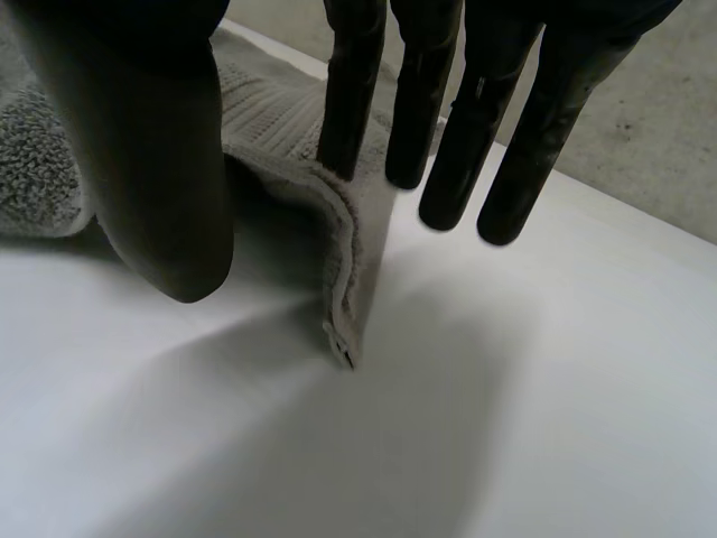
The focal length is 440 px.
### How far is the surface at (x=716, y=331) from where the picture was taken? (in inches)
I'd say 10.0 in.

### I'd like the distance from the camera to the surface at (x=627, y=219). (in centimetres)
45.6 cm, roughly.

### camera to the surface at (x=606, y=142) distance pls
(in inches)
Around 20.6 in.

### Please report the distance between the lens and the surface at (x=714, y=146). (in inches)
Estimated at 18.4 in.

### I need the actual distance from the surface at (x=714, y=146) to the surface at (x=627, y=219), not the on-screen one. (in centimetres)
My estimate is 12.7 cm.

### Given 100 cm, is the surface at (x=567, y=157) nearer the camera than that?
yes

